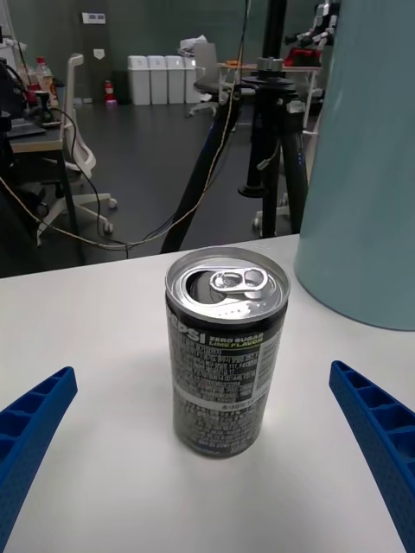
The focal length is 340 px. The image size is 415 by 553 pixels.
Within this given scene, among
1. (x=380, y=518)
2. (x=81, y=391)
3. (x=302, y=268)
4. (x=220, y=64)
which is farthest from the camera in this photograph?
(x=220, y=64)

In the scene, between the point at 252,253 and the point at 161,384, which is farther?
the point at 161,384

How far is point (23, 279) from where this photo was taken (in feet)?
1.03

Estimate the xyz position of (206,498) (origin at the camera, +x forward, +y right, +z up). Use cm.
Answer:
(16.2, 0.0, -10.7)

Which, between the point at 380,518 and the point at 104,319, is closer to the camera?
the point at 380,518

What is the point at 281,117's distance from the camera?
0.60m

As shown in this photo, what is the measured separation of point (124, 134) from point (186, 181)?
5.996 feet

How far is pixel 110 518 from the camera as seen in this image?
0.16m

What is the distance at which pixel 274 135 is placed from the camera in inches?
25.33

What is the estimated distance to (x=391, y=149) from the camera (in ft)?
0.66

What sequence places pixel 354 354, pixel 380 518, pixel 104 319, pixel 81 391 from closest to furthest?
pixel 380 518 → pixel 81 391 → pixel 354 354 → pixel 104 319

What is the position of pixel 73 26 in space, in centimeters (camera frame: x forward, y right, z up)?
(499.8, -197.5, 375.1)

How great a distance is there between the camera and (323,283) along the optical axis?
0.28 meters

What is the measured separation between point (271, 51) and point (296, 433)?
62.9 cm

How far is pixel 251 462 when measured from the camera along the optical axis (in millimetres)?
178

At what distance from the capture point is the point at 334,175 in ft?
0.79

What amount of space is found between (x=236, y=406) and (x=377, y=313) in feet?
0.54

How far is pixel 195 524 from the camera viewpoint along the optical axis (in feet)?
0.50

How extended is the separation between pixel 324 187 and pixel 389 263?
72 mm

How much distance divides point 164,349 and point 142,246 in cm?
181.4

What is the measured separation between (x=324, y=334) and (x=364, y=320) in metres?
0.04

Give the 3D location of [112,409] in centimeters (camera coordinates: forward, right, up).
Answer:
(20.5, -5.7, -8.0)
